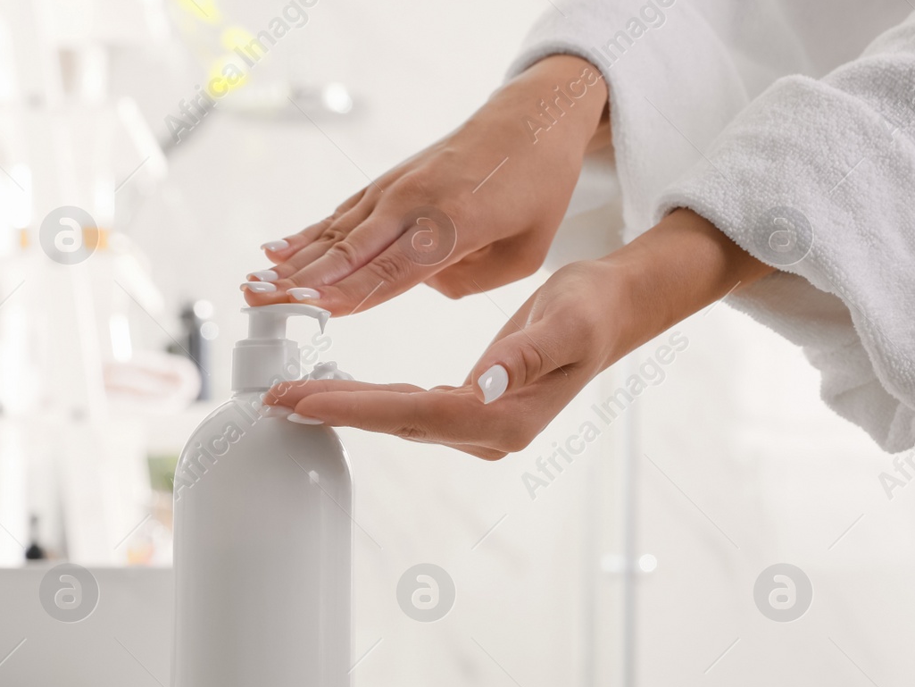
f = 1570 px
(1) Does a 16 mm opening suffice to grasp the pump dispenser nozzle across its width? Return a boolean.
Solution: False
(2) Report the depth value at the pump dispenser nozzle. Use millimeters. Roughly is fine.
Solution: About 637 mm.
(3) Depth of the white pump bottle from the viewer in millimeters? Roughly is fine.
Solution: About 605 mm.
